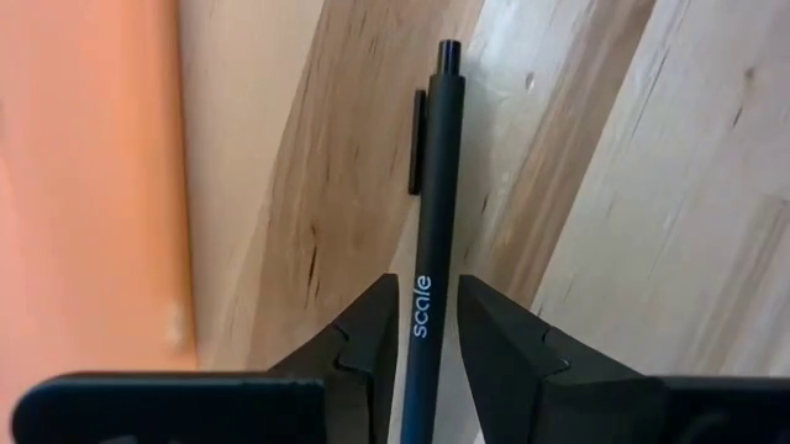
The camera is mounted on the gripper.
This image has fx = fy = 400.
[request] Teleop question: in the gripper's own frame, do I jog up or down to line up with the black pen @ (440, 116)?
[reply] Up
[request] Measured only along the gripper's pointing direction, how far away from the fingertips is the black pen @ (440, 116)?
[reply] About 1.3 centimetres
